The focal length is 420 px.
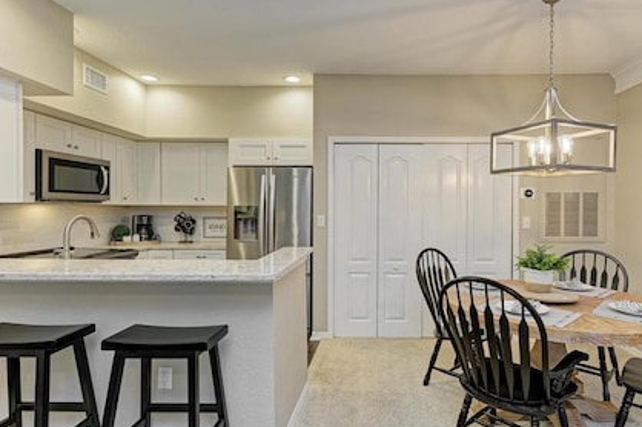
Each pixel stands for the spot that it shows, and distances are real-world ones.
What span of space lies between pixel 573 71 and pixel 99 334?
13.8ft

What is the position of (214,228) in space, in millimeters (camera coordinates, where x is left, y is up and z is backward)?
(1206, -167, -5061)

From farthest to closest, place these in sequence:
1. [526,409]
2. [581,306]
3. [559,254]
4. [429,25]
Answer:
[559,254]
[429,25]
[581,306]
[526,409]

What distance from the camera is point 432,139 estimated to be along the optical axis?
3.91 m

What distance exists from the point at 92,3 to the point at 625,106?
4.32 metres

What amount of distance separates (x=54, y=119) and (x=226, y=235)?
1793 millimetres

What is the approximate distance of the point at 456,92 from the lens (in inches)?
153

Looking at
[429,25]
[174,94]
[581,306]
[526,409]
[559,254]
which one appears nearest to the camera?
[526,409]

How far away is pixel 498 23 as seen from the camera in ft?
9.01

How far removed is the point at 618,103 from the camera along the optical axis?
12.0 feet

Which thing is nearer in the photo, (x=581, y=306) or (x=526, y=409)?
(x=526, y=409)

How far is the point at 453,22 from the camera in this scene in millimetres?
2753

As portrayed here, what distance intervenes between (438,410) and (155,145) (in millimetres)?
3981

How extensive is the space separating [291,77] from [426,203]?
71.5 inches

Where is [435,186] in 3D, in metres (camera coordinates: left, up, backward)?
(-1.12, 0.26, -3.94)

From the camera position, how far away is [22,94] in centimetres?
285

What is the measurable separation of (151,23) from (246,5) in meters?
0.80

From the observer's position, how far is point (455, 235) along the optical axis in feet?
12.8

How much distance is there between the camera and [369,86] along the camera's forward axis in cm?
399

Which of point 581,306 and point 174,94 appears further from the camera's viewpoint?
point 174,94

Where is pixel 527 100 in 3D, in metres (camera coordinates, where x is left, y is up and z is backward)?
(-1.98, 1.08, -3.77)

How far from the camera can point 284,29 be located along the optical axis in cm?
305

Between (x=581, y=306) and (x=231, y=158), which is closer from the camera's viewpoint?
(x=581, y=306)
